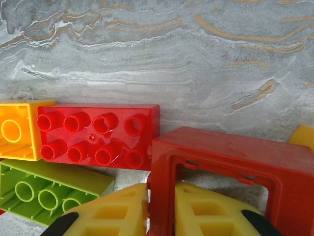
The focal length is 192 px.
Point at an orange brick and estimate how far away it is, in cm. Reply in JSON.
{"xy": [17, 131], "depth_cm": 10.5}
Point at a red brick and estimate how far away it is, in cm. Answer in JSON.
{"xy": [98, 135], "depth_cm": 9.8}
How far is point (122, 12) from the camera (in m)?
0.103
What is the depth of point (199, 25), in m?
0.096
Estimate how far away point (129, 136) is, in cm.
9.4
